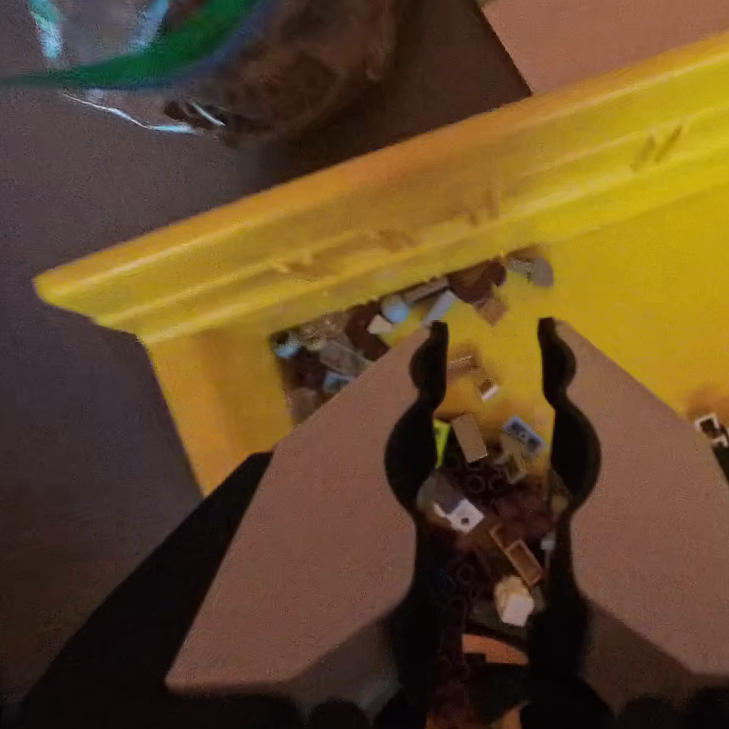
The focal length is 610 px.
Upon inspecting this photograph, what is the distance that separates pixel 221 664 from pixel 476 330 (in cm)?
16.3

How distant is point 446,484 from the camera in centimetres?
20.8

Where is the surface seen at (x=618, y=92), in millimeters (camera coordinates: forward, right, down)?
(109, 49, -52)

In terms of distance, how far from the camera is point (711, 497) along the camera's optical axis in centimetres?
7.6

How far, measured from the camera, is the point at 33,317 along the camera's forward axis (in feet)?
0.841

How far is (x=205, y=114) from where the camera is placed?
0.643 feet

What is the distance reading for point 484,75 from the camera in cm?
21.2

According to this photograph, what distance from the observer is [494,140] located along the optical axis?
116 mm

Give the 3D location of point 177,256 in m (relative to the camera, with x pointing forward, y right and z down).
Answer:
(0.135, -0.035, -0.021)

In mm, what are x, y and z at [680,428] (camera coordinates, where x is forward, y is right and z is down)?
(90, 52, 10)

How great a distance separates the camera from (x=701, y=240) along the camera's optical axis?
0.194 meters

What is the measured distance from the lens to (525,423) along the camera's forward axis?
8.29 inches

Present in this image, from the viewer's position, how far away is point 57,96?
0.815 ft
